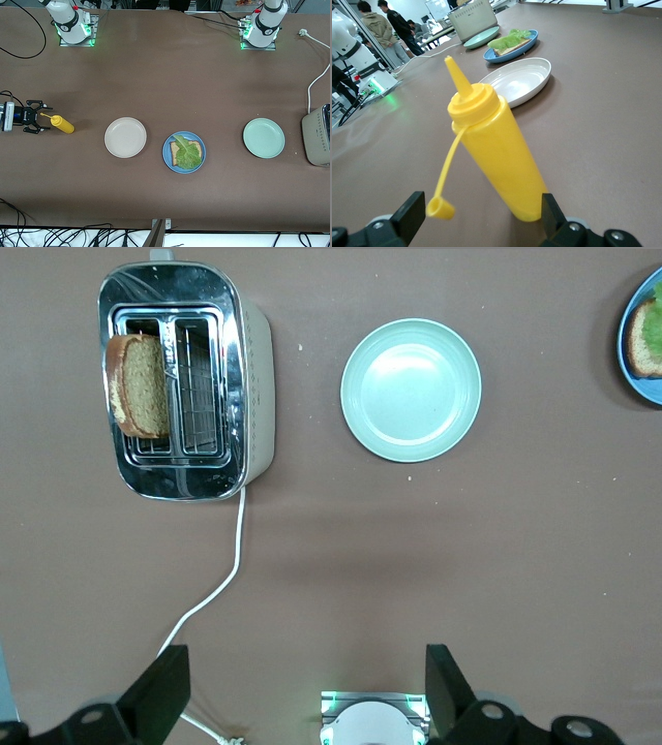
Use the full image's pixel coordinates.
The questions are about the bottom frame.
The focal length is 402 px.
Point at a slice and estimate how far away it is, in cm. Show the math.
Pixel: (141, 383)
Edge pixels: (130, 334), (139, 437)
Span in the image = sqrt((139 - 130)^2 + (437 - 334)^2) = 103 px
True span: about 10.2 cm
Distance from the camera = focal length * true span / span in the image = 402 * 10.2 / 103 = 39.8 cm
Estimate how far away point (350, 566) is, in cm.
65.8
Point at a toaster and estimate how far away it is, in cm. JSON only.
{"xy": [252, 383], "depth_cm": 45.5}
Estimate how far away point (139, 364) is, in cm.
40.6
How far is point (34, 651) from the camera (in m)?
0.720
